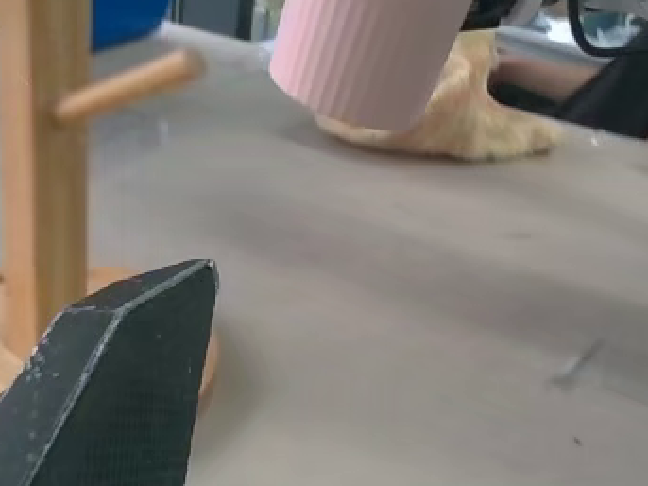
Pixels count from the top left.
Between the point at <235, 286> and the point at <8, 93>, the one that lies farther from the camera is the point at <235, 286>.
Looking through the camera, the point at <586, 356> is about 35.4 cm away.
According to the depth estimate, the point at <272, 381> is 30.1 cm from the camera.
